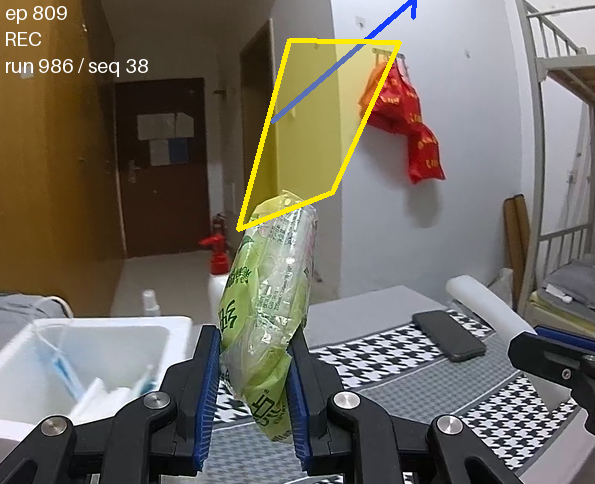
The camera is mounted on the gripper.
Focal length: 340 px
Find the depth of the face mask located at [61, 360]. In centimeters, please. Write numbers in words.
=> twenty-five centimetres
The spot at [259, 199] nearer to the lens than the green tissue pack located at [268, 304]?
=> no
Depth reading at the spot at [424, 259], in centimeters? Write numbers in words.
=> one hundred eighty-four centimetres
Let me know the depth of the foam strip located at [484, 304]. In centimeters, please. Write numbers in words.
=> eighteen centimetres
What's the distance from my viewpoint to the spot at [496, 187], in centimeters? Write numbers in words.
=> two hundred two centimetres
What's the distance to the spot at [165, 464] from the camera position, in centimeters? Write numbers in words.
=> six centimetres
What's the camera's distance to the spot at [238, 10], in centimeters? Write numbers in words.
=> two hundred sixty-five centimetres
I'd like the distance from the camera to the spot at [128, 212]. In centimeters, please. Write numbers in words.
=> three hundred fifty-nine centimetres
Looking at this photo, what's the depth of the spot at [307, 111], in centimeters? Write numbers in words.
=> one hundred seventy-five centimetres
